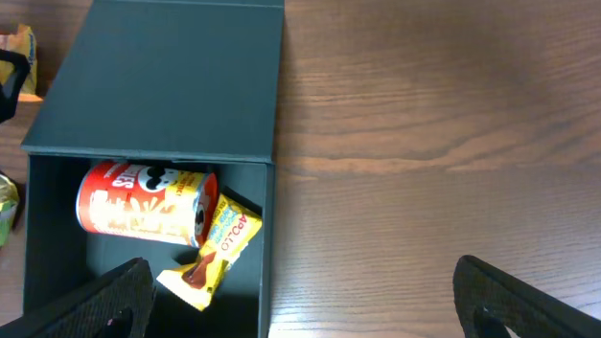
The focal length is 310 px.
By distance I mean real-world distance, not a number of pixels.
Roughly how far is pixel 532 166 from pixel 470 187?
0.07 metres

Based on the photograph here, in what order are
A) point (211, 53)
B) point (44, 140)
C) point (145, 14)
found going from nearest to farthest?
point (44, 140), point (211, 53), point (145, 14)

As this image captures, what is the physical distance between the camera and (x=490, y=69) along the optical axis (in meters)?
0.33

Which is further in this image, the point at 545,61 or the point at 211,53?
the point at 545,61

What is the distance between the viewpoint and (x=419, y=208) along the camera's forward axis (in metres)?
0.33

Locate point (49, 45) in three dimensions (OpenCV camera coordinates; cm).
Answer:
(-26.6, -13.1, 32.3)

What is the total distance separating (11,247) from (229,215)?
0.24 metres

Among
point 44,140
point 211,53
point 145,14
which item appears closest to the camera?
point 44,140

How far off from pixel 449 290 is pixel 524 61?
10.28 inches

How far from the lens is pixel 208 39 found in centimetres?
30.5

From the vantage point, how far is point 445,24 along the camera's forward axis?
333 mm

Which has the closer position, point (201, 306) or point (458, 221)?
point (201, 306)

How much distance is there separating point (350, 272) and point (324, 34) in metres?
0.26

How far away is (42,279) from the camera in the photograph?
0.877 feet

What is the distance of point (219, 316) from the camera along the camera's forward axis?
32.8 centimetres

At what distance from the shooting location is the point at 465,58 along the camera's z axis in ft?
1.09

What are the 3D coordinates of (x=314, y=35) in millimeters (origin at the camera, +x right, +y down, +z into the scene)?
(15, -142, 330)

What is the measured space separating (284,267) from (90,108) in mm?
236

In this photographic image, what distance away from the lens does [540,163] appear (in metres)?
0.34

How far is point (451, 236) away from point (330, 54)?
0.24 metres

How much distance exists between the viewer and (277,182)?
1.082 feet

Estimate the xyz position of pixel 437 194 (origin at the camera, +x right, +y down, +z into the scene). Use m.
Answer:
(0.147, 0.028, 0.334)

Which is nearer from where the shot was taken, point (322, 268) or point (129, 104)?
point (129, 104)
